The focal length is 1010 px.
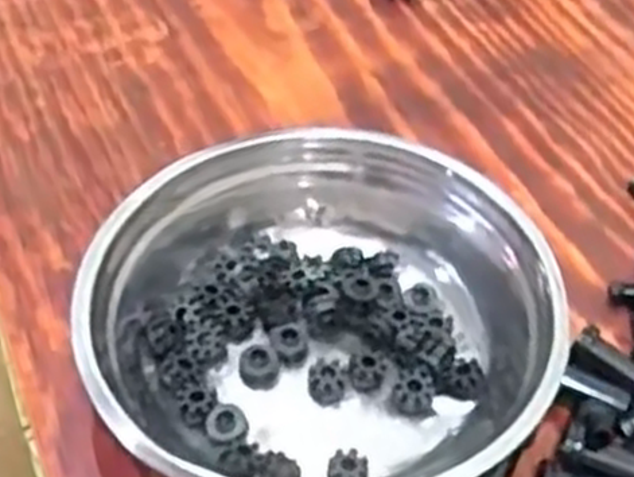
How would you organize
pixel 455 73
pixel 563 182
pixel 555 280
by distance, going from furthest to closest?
1. pixel 455 73
2. pixel 563 182
3. pixel 555 280

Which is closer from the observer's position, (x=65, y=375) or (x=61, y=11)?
(x=65, y=375)

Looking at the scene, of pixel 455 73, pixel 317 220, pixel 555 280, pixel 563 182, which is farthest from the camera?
pixel 455 73

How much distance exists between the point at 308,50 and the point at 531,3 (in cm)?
19.5

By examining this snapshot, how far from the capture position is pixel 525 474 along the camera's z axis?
48.4 cm

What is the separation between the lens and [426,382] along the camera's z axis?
507 mm

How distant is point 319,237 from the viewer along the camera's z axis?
55.9cm

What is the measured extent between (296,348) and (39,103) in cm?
25.9

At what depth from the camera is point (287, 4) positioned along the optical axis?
753mm

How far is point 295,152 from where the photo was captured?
0.550 meters

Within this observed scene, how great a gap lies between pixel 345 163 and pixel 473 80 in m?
0.193

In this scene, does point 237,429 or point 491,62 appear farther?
point 491,62

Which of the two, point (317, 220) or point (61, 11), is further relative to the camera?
point (61, 11)

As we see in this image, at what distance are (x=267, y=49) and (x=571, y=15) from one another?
0.245 metres

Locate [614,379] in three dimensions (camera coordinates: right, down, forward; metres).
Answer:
(0.150, 0.071, 0.508)

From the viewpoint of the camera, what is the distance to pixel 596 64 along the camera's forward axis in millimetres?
725

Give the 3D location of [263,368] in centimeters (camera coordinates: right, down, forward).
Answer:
(-2.6, 6.3, 50.8)

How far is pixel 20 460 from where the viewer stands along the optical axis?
104.7 centimetres

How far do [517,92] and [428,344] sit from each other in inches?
9.70

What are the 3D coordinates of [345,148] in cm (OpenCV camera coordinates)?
(1.5, -4.9, 54.7)

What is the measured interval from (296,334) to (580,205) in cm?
21.0

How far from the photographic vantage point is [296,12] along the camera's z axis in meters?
0.745

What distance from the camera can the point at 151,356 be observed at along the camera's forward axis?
0.507 meters
